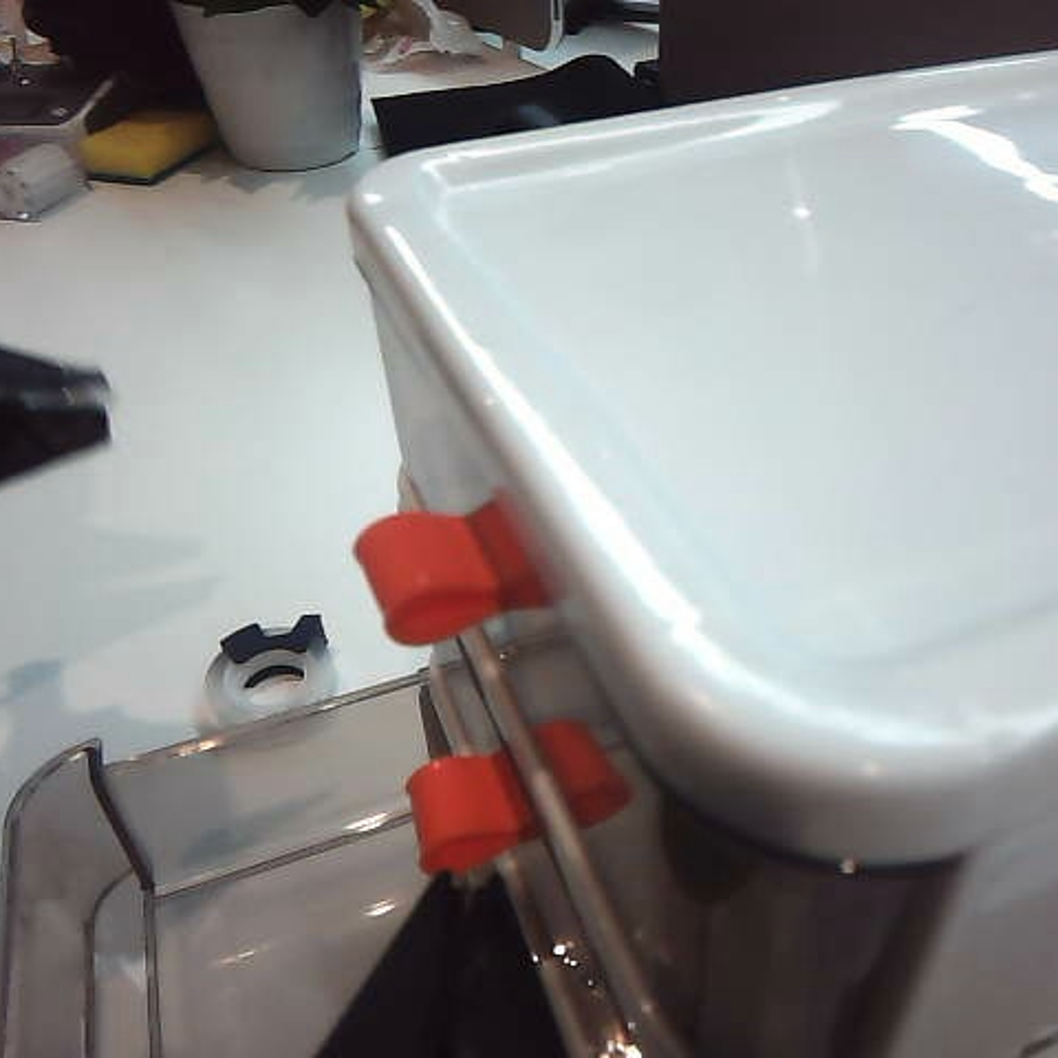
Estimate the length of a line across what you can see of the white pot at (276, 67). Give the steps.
Real size ≈ 12.3 cm
Edges: (204, 86), (359, 84)
Apparent size = √((359 - 204)² + (86 - 84)²) = 155 px
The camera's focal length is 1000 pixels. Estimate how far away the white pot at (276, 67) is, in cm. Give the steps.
Depth = focal length × real size / apparent size = 1000 × 12.3 / 155 = 79.4 cm
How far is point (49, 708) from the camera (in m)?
0.400
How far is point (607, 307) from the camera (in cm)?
11.8
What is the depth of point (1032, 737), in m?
0.068
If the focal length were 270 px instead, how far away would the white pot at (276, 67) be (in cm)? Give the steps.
Depth = focal length × real size / apparent size = 270 × 12.3 / 155 = 21.4 cm
